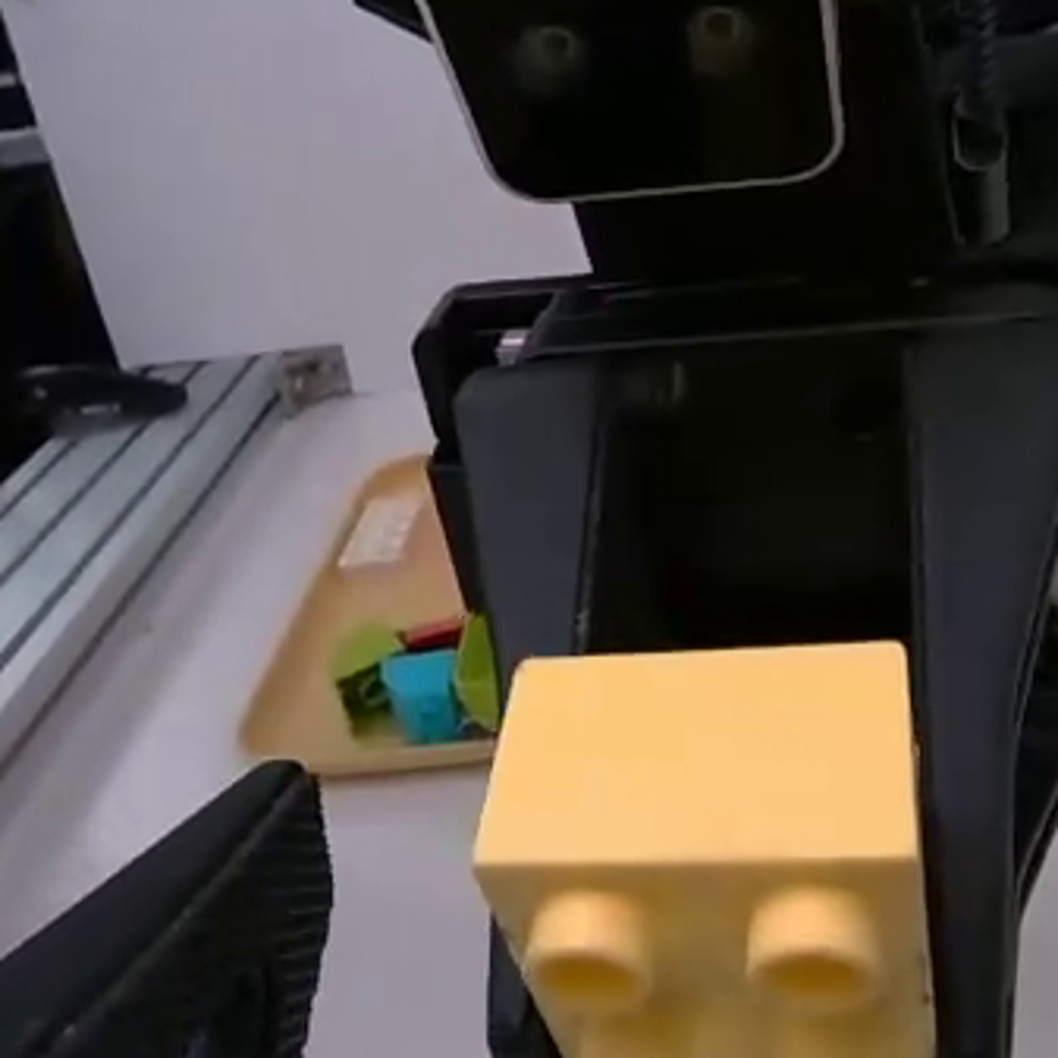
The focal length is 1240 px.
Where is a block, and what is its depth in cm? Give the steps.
Position in the image: (701, 764)
Edges: (486, 895), (921, 871)
Span in pixels = sqrt((921 - 486)^2 + (895 - 871)^2) = 436 px
Actual span ≈ 3.2 cm
Depth = focal length * actual span / span in pixels = 1240 * 3.2 / 436 = 9.1 cm
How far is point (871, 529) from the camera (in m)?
0.158
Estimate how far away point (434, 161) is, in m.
0.807
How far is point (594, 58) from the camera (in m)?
0.129
